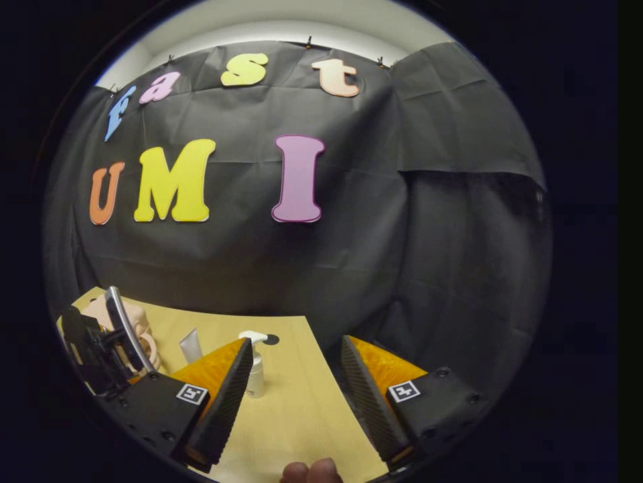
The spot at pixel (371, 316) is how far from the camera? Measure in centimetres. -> 90.8 cm.
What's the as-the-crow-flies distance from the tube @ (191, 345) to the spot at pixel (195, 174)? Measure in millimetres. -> 606 mm.
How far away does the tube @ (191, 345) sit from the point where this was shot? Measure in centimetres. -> 29.1 cm.
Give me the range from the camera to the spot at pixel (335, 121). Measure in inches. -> 26.6 in.
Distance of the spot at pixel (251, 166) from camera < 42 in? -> Yep.
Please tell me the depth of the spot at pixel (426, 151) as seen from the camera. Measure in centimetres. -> 72.3 cm.
